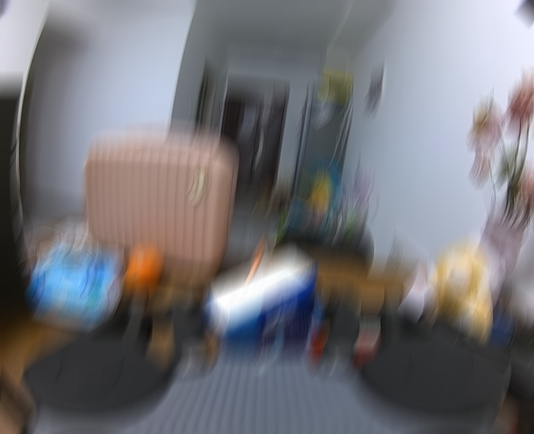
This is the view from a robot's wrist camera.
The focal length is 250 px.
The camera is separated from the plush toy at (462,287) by 14.9 cm.
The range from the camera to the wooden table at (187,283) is 42.4 cm.
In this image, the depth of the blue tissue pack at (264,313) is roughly 10.0 cm.
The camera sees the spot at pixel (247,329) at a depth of 9.6 cm.
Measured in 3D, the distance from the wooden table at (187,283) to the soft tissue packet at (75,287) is 20.4 cm.
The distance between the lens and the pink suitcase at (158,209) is 40.5 cm.
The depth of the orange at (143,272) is 36.3 cm.
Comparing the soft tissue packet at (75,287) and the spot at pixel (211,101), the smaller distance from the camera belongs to the soft tissue packet at (75,287).
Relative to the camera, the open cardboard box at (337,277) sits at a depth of 45.8 cm.
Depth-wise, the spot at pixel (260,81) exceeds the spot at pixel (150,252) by 368.8 cm.
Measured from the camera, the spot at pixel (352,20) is 186.4 cm away.
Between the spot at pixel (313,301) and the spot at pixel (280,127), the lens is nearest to the spot at pixel (313,301).
